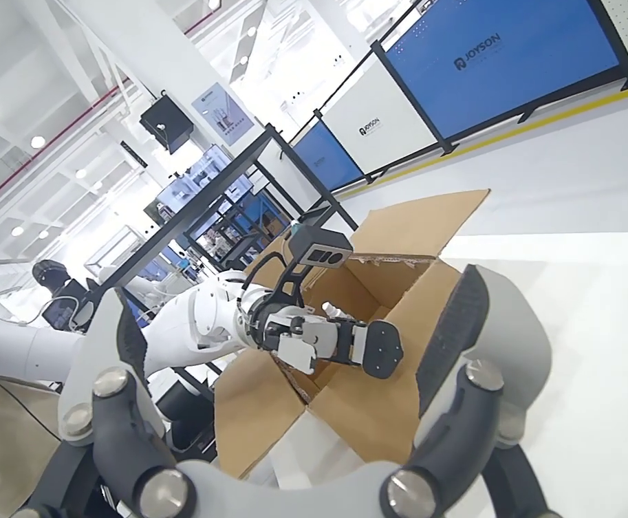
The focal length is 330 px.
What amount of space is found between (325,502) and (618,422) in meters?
0.37

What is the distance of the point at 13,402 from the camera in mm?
795

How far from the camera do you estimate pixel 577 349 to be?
0.36m

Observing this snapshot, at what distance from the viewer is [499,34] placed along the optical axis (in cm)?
218.2

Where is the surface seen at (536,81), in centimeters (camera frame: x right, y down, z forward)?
(152.9, -120.4, 223.6)

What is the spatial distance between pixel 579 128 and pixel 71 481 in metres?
2.47

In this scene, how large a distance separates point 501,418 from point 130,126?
20.988ft

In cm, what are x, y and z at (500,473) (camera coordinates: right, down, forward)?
(4.6, 5.4, 8.0)

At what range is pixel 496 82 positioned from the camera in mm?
2445

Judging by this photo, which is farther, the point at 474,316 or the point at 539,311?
the point at 539,311

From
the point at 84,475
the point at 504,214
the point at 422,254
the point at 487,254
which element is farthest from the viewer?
the point at 504,214

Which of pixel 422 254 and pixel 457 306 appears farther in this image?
pixel 422 254

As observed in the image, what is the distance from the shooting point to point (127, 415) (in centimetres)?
7.3

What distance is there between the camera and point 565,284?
42.8 centimetres

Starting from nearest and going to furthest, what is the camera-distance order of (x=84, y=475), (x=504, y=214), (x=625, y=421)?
(x=84, y=475) → (x=625, y=421) → (x=504, y=214)

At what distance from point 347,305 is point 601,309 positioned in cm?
42.2

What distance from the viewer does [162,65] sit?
3.60m

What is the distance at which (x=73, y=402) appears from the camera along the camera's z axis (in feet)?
0.27

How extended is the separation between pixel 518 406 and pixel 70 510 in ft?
0.35

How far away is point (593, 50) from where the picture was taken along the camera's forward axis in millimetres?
1853

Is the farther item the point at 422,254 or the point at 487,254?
the point at 487,254

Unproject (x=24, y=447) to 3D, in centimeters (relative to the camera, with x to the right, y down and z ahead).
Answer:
(-75.1, 49.2, 79.1)

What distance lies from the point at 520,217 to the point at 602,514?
1.64 metres
